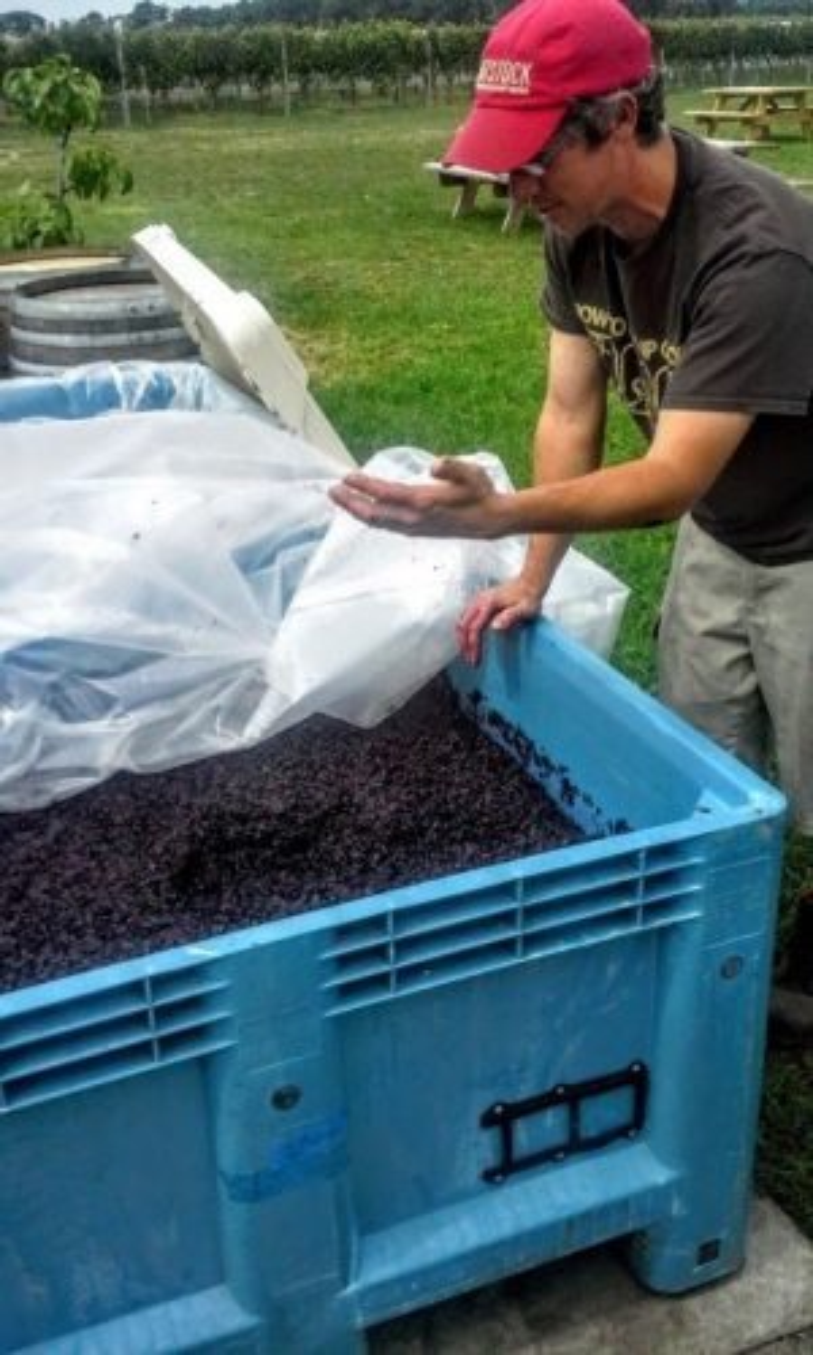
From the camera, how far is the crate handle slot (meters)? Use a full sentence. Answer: The estimated depth of the crate handle slot from the camera is 2.60 m.
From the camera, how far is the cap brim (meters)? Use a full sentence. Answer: The estimated depth of the cap brim from the camera is 2.50 m.
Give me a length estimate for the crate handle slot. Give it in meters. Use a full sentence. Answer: At full length, the crate handle slot measures close to 0.22 m.
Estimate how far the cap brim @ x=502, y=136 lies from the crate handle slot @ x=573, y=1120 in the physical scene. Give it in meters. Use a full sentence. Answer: The distance from the crate handle slot @ x=573, y=1120 to the cap brim @ x=502, y=136 is 1.15 m.
